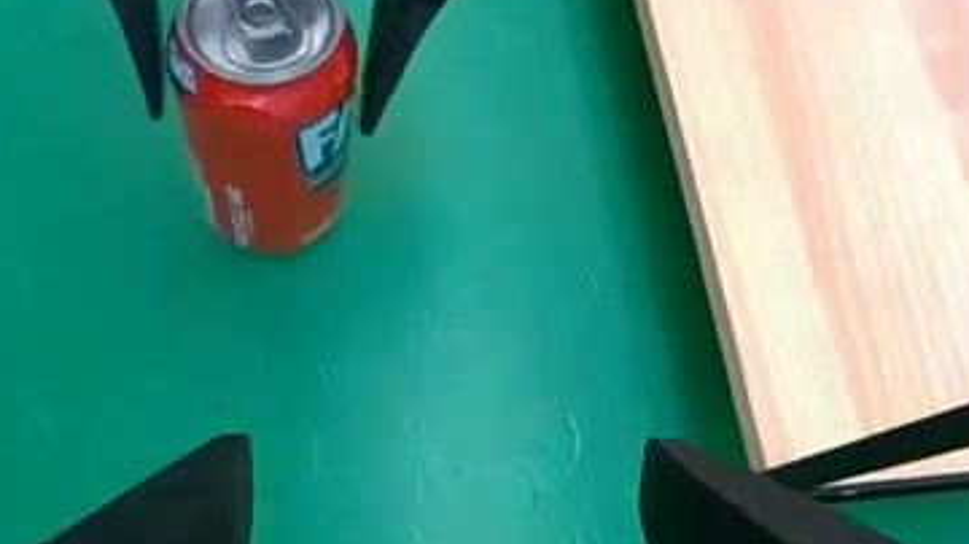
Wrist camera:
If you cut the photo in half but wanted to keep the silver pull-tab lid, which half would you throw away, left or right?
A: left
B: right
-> B
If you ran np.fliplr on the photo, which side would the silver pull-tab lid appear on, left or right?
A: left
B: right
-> B
